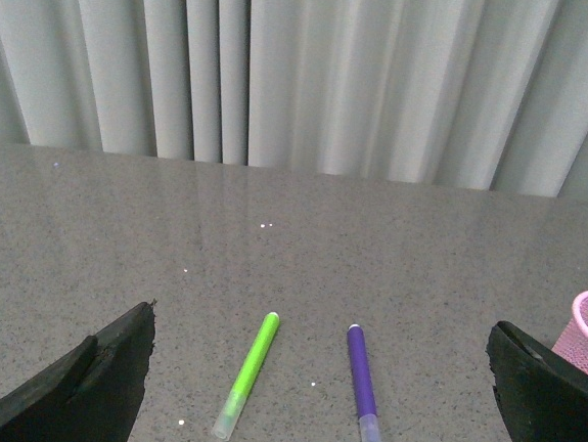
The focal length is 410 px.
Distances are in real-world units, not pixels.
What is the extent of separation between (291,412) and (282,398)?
0.60 inches

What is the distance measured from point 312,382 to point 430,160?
0.492 meters

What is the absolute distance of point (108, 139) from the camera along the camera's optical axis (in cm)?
73.3

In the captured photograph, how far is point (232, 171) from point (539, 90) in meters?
0.518

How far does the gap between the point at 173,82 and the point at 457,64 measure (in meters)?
0.452

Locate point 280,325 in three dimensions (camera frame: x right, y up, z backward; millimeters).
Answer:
(-14, -107, -414)

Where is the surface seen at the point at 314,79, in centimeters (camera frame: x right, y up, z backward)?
(3.3, 23.0, -67.0)

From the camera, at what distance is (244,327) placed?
40.7cm

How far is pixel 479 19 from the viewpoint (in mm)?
614

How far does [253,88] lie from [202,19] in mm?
123

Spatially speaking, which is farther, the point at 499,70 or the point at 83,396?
the point at 499,70

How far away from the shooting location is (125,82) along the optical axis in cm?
69.2

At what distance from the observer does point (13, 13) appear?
0.638 metres

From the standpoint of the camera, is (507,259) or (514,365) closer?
(514,365)

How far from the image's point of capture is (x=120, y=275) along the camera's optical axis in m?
0.463

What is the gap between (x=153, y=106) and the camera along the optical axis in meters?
0.706

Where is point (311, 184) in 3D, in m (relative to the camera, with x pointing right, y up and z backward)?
(0.029, 0.061, -0.698)

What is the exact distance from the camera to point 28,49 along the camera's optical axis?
2.195 ft

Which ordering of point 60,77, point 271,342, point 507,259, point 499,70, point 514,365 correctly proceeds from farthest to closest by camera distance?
point 60,77 → point 499,70 → point 507,259 → point 271,342 → point 514,365

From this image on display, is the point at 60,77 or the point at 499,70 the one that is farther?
the point at 60,77

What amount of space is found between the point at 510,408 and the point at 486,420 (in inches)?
11.70

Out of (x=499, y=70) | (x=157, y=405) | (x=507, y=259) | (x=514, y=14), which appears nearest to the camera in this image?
(x=157, y=405)

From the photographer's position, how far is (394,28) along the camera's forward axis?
63.2cm
